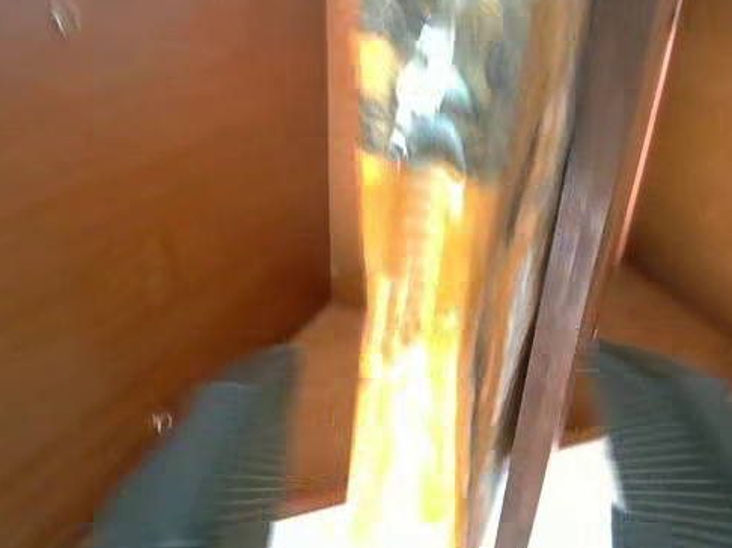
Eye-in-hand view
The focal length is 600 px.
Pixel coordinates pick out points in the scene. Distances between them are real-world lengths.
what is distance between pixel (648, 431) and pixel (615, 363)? 1.8 centimeters.
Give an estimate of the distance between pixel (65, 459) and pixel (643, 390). 17.2 centimeters.
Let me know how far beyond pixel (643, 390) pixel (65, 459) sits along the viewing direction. 9.9 centimeters.
